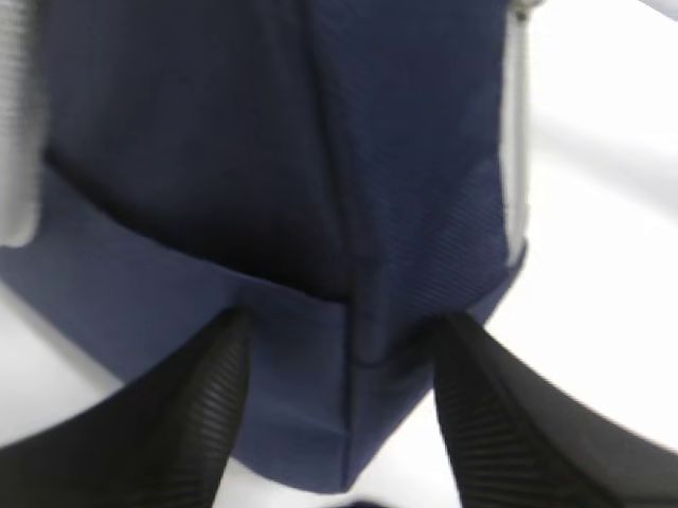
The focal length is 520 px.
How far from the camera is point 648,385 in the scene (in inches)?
11.48

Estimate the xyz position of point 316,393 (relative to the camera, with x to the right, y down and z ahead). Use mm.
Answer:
(-6, 40, 133)

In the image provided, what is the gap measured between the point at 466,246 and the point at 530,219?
256 millimetres

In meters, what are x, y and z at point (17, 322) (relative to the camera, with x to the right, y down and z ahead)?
(-0.151, 0.040, 0.247)

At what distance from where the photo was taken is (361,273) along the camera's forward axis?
4.18 inches

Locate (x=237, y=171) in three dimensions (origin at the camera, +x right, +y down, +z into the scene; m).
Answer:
(-0.021, -0.014, 0.110)

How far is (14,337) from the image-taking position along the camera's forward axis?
0.801ft

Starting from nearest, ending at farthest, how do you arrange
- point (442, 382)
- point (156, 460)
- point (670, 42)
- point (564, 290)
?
point (156, 460) → point (442, 382) → point (564, 290) → point (670, 42)

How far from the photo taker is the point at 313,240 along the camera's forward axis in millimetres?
108

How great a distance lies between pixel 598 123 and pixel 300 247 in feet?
1.293

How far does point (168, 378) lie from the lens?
84mm

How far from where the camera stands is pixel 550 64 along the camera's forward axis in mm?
465

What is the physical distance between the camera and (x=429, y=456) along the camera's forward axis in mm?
244

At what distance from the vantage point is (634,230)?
0.361 m

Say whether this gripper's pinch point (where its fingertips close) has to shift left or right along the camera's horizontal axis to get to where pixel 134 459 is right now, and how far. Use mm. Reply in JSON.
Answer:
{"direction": "left", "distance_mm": 26}

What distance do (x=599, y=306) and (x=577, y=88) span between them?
0.220 meters

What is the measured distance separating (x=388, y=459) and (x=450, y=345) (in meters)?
0.153

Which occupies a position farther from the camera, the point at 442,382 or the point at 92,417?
the point at 442,382

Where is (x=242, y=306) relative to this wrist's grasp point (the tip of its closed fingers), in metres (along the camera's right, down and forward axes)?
(-0.026, -0.015, 0.007)

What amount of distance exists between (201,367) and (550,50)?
0.485 metres

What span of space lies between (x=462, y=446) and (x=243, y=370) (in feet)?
0.156

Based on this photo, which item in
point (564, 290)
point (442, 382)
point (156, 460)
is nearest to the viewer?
point (156, 460)

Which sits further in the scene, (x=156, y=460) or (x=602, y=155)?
(x=602, y=155)

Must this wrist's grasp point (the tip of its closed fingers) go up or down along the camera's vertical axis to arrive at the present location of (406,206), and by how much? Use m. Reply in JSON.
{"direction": "up", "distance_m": 0.037}

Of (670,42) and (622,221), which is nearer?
(622,221)

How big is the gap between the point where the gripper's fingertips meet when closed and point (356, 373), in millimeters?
3

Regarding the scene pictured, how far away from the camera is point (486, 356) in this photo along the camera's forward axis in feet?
0.313
